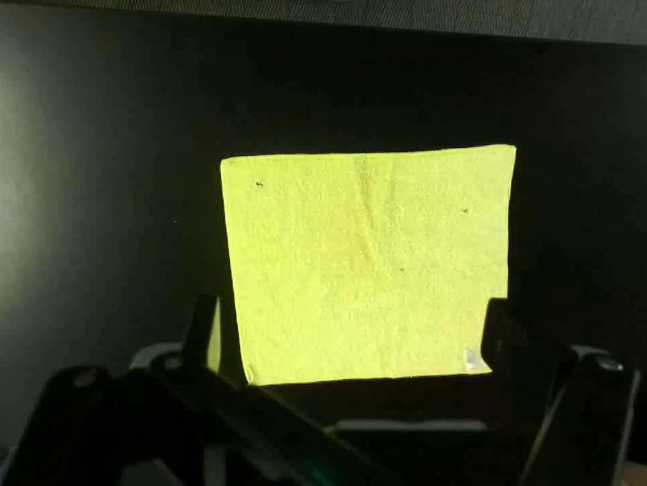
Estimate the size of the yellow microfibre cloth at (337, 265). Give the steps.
Real size: about 36.1 cm
Opposite edges: (232, 271), (506, 256)
Size in the image = sqrt((506 - 232)^2 + (271 - 256)^2) = 274 px
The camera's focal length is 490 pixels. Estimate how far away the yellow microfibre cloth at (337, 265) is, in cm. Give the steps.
Depth = focal length * real size / size in the image = 490 * 36.1 / 274 = 64.6 cm
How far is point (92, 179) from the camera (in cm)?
61.3
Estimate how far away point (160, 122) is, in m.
0.593
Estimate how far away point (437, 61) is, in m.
0.576
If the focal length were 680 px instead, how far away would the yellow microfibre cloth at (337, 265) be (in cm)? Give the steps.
Depth = focal length * real size / size in the image = 680 * 36.1 / 274 = 89.6 cm
